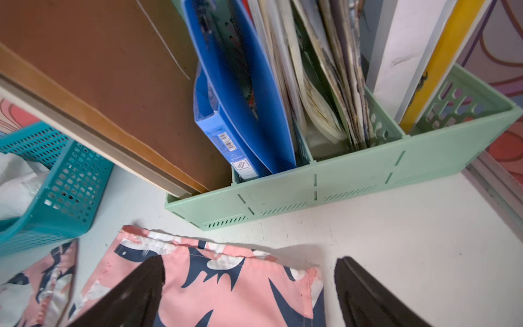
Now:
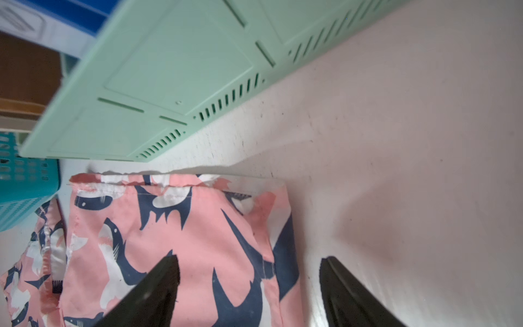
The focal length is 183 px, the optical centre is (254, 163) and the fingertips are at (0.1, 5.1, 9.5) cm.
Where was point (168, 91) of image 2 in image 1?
[265, 198]
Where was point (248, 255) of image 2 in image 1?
[286, 319]
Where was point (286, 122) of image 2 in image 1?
[316, 230]
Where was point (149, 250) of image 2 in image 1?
[186, 308]
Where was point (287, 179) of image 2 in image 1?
[316, 265]
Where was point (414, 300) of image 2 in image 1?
out of view
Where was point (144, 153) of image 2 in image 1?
[211, 225]
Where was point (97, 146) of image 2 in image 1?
[194, 212]
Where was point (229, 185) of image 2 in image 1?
[277, 261]
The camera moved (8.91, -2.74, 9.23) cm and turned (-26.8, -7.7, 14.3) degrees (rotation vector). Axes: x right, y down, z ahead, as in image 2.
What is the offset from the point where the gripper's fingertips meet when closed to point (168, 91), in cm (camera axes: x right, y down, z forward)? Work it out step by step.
Same point in image 1: (265, 198)
Lens distortion: small
With the camera's turn undone = (265, 198) rotated by (26.8, 7.7, -14.3) degrees = (288, 104)
Shift in x = 288 - 168 = 120 px
Pixels from centre = 288 - 254 = 34 px
Depth = (focal length · move right - pixels from centre · move ahead) / shift = (183 · 8.91 - 34 · 9.23) / 120 = (1630.53 - 313.82) / 120 = 1316.71 / 120 = 11.0 cm
Right of the camera ≈ -5.2 cm
Down from the camera ≈ -4.0 cm
From the fingertips = (right, down, depth) - fingertips = (-5.2, -4.0, 11.0) - (0.1, 5.1, 9.5) = (-5.3, -9.1, 1.5) cm
Between the fingers? no
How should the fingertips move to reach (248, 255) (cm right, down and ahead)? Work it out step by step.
Same point in image 1: (286, 319)
Lens distortion: small
With the camera's turn undone = (286, 319) rotated by (26.8, 7.7, -14.3) degrees = (324, 199)
Shift in x = 324 - 248 = 76 px
Pixels from centre = 324 - 254 = 70 px
Depth = (focal length · move right - pixels from centre · move ahead) / shift = (183 · 8.91 - 70 · 9.23) / 76 = (1630.53 - 646.1) / 76 = 984.43 / 76 = 13.0 cm
Right of the camera ≈ -0.4 cm
Down from the camera ≈ 6.0 cm
From the fingertips = (right, down, depth) - fingertips = (-0.4, 6.0, 13.0) - (0.1, 5.1, 9.5) = (-0.5, 0.9, 3.5) cm
Between the fingers? no
